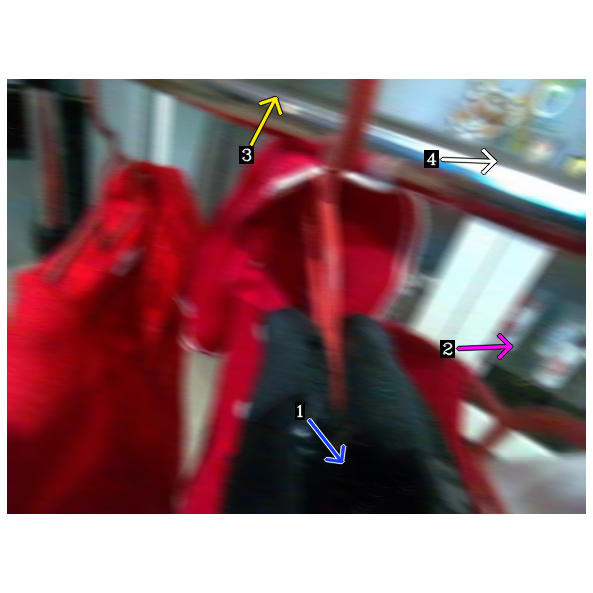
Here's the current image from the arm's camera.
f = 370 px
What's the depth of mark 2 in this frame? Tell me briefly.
26.4in or so.
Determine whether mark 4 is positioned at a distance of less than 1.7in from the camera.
no
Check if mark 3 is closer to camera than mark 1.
no
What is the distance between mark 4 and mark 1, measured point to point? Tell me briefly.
3.3in
